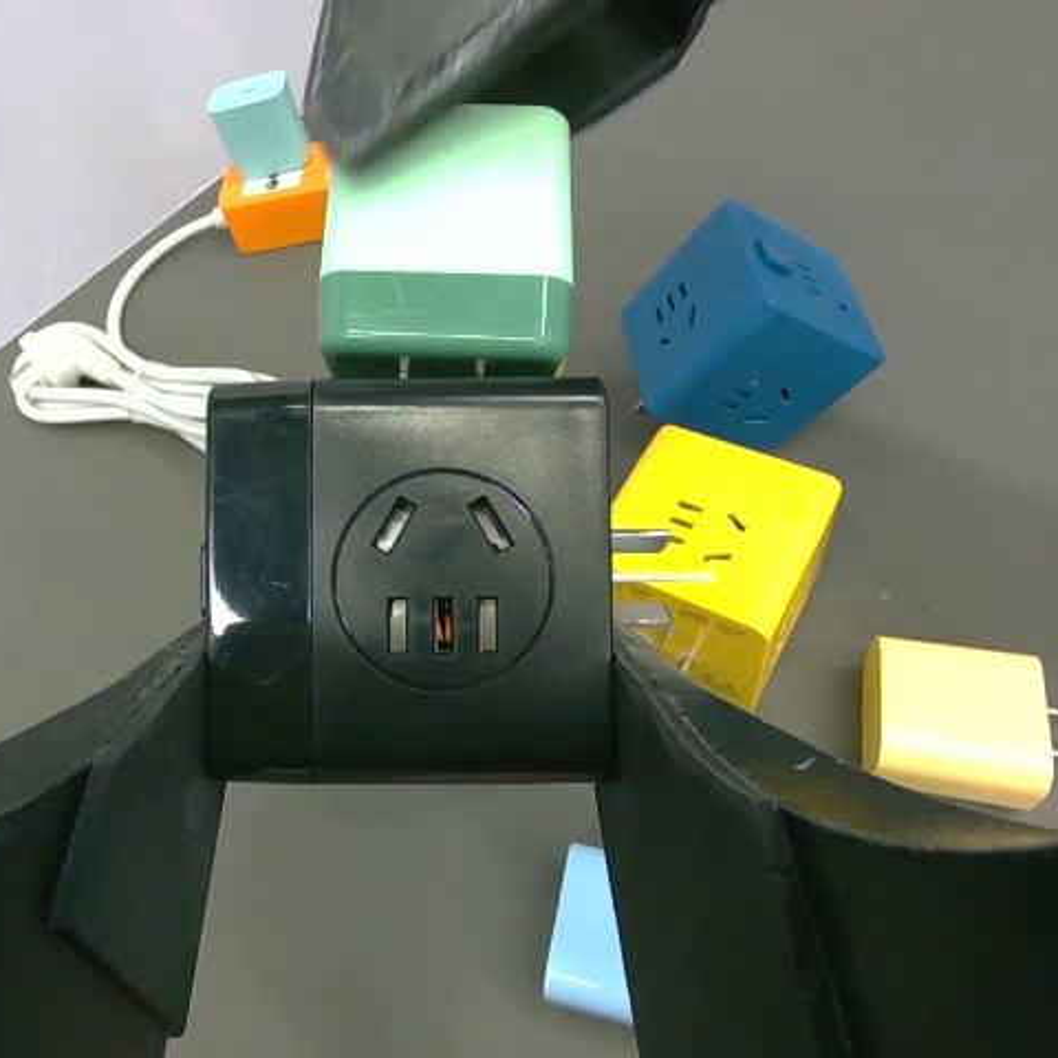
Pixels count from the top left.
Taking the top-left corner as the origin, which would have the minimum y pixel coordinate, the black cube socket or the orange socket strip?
The orange socket strip.
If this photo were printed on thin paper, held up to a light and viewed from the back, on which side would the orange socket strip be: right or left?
Right.
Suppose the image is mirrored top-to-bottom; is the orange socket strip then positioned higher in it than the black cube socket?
No.
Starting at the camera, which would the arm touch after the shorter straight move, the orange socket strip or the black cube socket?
The black cube socket.
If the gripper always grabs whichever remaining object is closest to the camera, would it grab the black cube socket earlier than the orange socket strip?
Yes.
